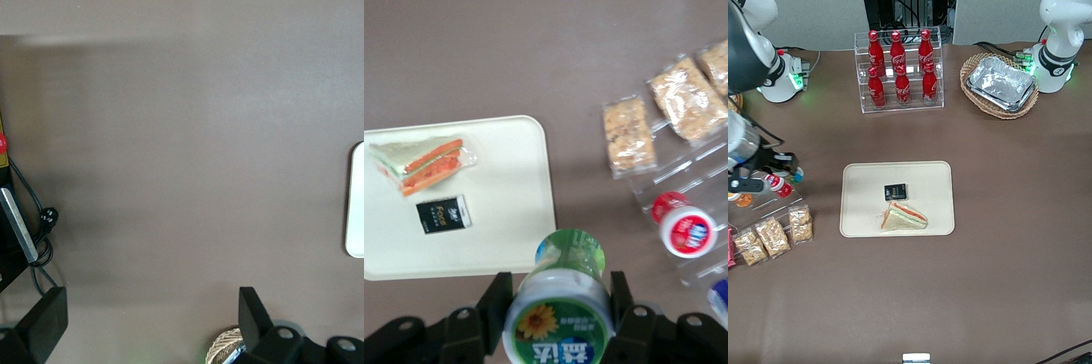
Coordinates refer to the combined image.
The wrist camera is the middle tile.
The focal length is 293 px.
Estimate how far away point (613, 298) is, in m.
0.130
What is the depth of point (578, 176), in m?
0.476
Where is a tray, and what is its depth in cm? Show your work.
Pixel: (506, 190)
Endpoints: (436, 123), (451, 276)
Apparent size = √((451 − 436)² + (276 − 123)²) = 154 px
Physical size ≈ 27.2 cm
Distance = focal length × physical size ÷ apparent size = 293 × 27.2 ÷ 154 = 51.8 cm
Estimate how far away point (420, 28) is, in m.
0.437
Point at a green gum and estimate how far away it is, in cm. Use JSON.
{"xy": [558, 306], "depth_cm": 13.3}
